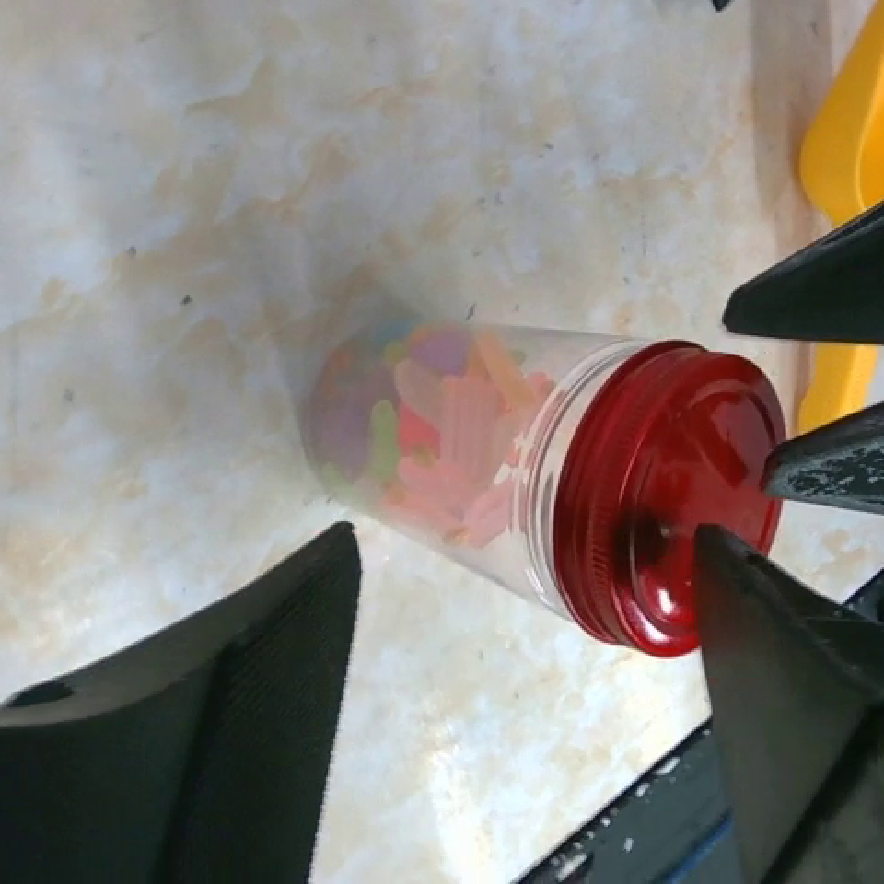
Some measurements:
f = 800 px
Operator: Does the hand's line of travel pass the jar at (546, 470) at a distance of 0.02 metres or less?
A: Yes B: No
Robot: A: Yes
Operator: Would the tool's pointing direction hit within 0.01 metres of the red lid at (673, 500)?
A: No B: Yes
Robot: A: No
Operator: State the distance between the gripper fingertips and the candies at (433, 433).
A: 0.043 metres B: 0.074 metres C: 0.025 metres
Robot: A: 0.043 metres
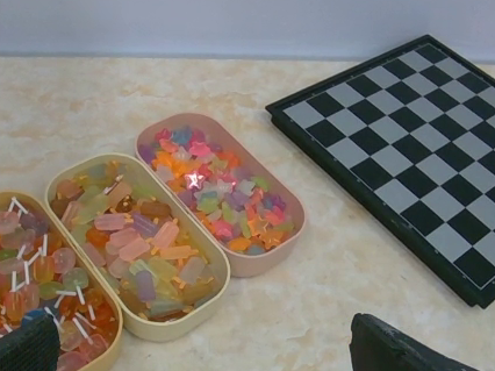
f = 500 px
Operator: State the distance between the gripper fingertips and the cream tray at (140, 243).
A: 0.311 metres B: 0.679 metres
Robot: A: 0.311 metres
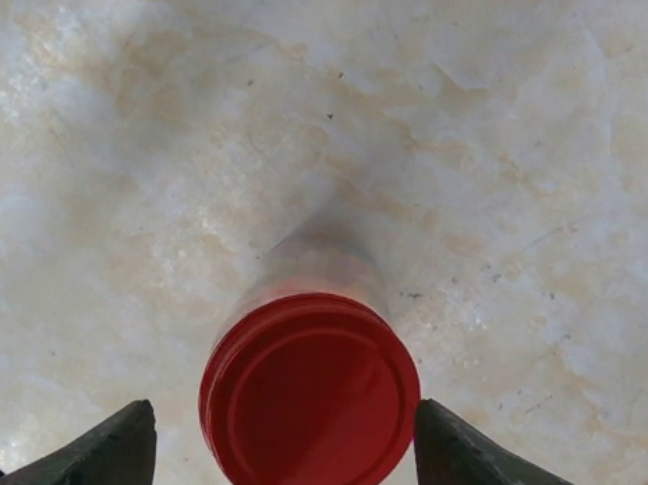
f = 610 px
Operator: State the distance between the gripper fingertips and the red lid at (311, 400).
Robot: 0.020 metres
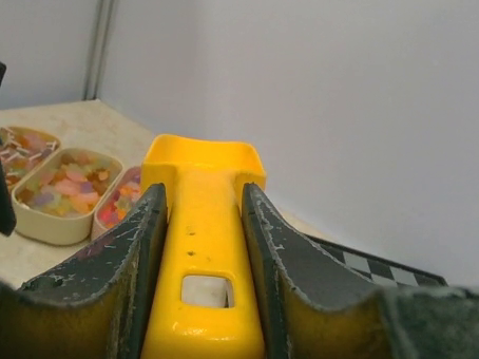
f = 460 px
Operator: State the distance between the gripper fingertips and the scoop at (203, 223).
Robot: 0.017 metres
